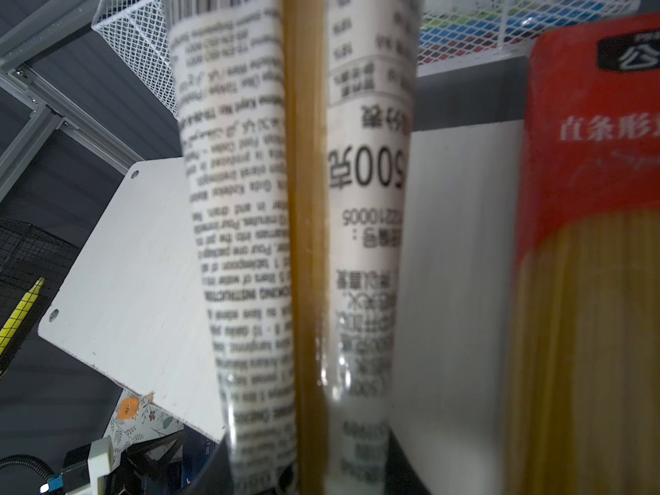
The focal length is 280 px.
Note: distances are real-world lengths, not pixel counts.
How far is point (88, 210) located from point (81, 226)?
3.7 cm

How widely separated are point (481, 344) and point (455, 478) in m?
0.049

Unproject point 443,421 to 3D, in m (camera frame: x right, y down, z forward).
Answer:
(0.047, 0.068, 0.121)

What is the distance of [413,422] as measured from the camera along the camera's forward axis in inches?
4.87

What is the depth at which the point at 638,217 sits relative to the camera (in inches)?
3.99

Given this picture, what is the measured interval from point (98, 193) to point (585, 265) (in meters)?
0.820

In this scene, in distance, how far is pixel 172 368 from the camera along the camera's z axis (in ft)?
0.589

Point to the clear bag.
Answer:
(237, 214)

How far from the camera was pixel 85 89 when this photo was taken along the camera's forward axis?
487 millimetres

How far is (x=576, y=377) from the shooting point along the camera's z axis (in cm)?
9.5

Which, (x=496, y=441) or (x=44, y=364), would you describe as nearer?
(x=496, y=441)

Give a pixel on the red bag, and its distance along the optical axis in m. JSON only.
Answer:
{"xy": [615, 150], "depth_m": 0.112}

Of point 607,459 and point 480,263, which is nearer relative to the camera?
point 607,459

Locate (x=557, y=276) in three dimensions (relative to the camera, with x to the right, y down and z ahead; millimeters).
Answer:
(83, 10, 108)

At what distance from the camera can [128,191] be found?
30.1 cm

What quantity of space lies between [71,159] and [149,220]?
0.509m

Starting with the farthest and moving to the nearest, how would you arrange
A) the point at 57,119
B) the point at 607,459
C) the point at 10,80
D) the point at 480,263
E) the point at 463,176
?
the point at 57,119
the point at 10,80
the point at 463,176
the point at 480,263
the point at 607,459

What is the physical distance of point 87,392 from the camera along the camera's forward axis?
0.614 metres

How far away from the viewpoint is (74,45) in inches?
15.88
